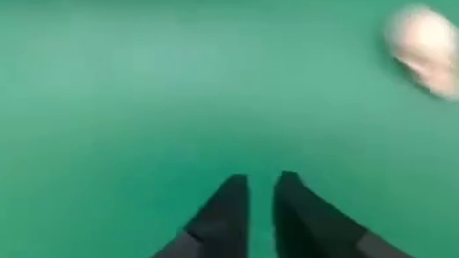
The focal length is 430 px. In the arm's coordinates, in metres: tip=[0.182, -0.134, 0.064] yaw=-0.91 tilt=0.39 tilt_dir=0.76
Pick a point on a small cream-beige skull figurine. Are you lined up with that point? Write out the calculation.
Small cream-beige skull figurine: pixel (425, 39)
Spot straight below the gripper: (251, 172)
Error right in the picture ~ 0.060 m
Error up in the picture ~ 0.048 m
Picture right, in the arm's axes = (cos(yaw), sin(yaw)) = (cos(-0.91), sin(-0.91)) = (0.614, -0.790)
Picture up, in the arm's axes = (-sin(yaw), cos(yaw)) = (0.790, 0.614)
Move = error right * picture right + error up * picture up = 0.060 * (0.614, -0.790) + 0.048 * (0.790, 0.614) = (0.075, -0.018) m
New position = tip + move = (0.182, -0.134) + (0.075, -0.018) = (0.257, -0.152) m
Distance to move = sqrt(0.075**2 + (-0.018)**2) = 0.077 m
Lined up (within 0.02 m)? 0.077 >= 0.02, so no
